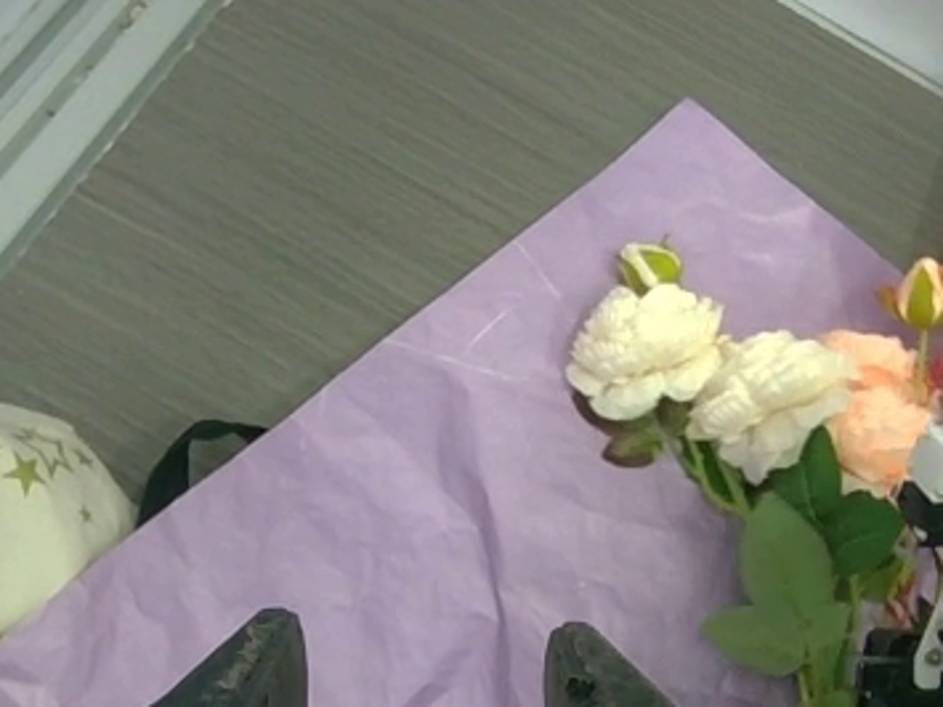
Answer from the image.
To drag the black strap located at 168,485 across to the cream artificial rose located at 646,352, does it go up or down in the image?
up
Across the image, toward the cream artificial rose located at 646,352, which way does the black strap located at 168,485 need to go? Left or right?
right
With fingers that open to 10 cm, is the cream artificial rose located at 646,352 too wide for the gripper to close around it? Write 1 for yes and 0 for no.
0
